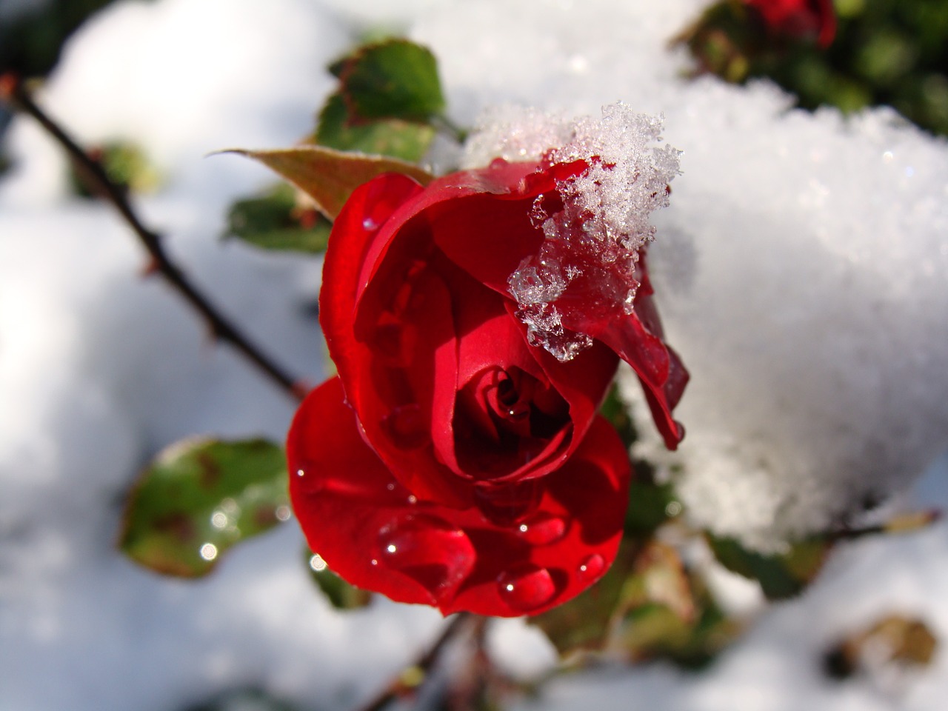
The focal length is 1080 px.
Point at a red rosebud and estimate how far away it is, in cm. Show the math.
Position in the image: (466, 403)
Edges: (446, 175), (481, 612)
Apparent size = √((481 - 446)² + (612 - 175)²) = 438 px
Physical size ≈ 3.8 cm
Depth = focal length · physical size / apparent size = 1080 · 3.8 / 438 = 9.4 cm
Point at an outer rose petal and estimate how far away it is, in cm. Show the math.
Position in the image: (446, 535)
Edges: (290, 492), (615, 552)
Apparent size = √((615 - 290)² + (552 - 492)²) = 330 px
Physical size ≈ 3.1 cm
Depth = focal length · physical size / apparent size = 1080 · 3.1 / 330 = 10.1 cm
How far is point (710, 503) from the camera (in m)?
0.134
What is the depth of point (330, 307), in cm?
9.2
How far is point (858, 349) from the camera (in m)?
0.129
